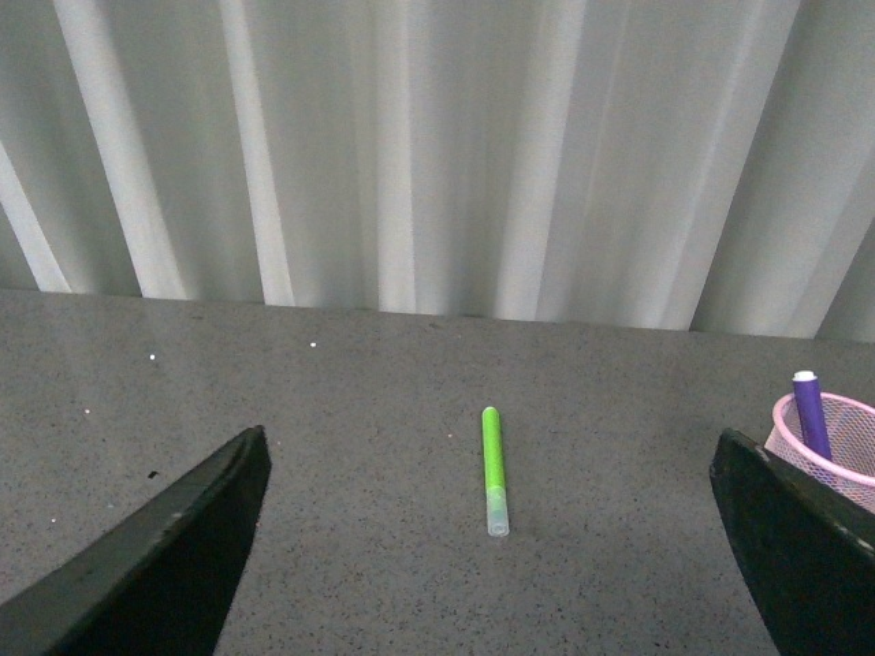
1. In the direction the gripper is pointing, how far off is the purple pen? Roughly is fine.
About 231 millimetres along the axis.
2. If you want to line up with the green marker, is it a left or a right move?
Right, no doubt.
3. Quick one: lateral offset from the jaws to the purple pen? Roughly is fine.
Approximately 261 millimetres right.
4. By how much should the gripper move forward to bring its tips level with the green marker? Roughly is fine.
254 millimetres forward.
